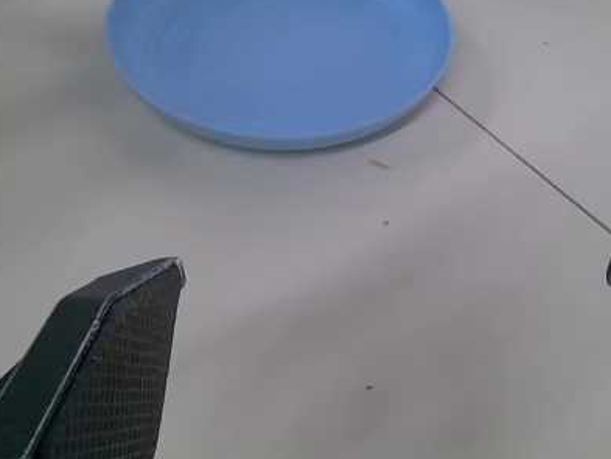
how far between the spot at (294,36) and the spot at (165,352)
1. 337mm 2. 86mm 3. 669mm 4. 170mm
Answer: 1. 337mm
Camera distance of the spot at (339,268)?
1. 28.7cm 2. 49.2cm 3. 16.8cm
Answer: 1. 28.7cm
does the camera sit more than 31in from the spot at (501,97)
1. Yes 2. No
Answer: 2. No
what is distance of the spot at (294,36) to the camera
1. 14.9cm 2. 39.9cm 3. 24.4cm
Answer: 2. 39.9cm
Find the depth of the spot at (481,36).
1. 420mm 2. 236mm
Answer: 1. 420mm
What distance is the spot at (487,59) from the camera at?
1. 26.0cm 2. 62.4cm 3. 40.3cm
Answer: 3. 40.3cm
